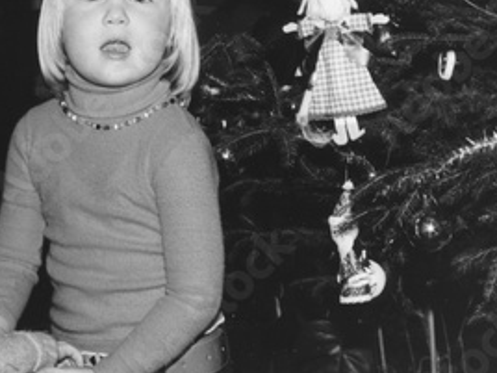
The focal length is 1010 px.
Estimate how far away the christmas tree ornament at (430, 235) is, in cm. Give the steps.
Edge pixels: (430, 213), (430, 253)
Actual size ≈ 6.0 cm
Size in pixels = 253 - 213 = 40 px
Depth = focal length * actual size / size in pixels = 1010 * 6.0 / 40 = 151.5 cm
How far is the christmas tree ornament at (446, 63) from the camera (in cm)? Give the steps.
Edge pixels: (448, 50), (447, 81)
Actual size ≈ 4.8 cm
Size in pixels = sqrt((448 - 447)^2 + (81 - 50)^2) = 31 px
Depth = focal length * actual size / size in pixels = 1010 * 4.8 / 31 = 156.4 cm
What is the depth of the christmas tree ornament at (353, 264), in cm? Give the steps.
Edge pixels: (346, 178), (364, 303)
Actual size ≈ 20.4 cm
Size in pixels = sqrt((364 - 346)^2 + (303 - 178)^2) = 126 px
Depth = focal length * actual size / size in pixels = 1010 * 20.4 / 126 = 163.5 cm
